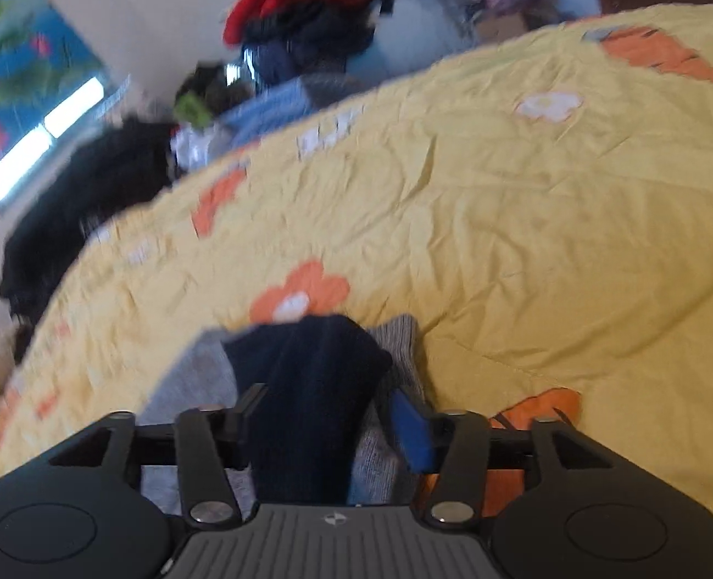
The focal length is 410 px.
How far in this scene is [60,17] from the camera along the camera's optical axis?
1.692 meters

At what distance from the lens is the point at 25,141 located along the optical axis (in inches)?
65.50

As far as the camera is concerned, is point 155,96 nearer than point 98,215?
No

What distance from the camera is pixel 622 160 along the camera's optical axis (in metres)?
0.225

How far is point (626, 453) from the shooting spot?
0.126 m

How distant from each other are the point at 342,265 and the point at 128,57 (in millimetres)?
2905

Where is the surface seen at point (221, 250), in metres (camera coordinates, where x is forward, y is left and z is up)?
(0.450, 0.155, 0.045)

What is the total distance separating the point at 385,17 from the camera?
1413mm

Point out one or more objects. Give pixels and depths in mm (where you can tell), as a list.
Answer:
- yellow bed cover (531, 215): 241 mm
- garment (317, 386)

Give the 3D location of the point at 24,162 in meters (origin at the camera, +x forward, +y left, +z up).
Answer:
(1.679, 1.880, 0.743)

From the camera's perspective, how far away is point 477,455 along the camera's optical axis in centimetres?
7.3

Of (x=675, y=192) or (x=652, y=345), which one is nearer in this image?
(x=652, y=345)

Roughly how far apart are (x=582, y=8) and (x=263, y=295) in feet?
6.997

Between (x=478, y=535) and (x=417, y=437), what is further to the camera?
(x=417, y=437)

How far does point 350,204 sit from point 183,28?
2809 millimetres

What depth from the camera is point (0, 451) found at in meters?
0.464

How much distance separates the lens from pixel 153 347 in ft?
1.288

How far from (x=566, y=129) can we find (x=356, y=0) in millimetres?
1536
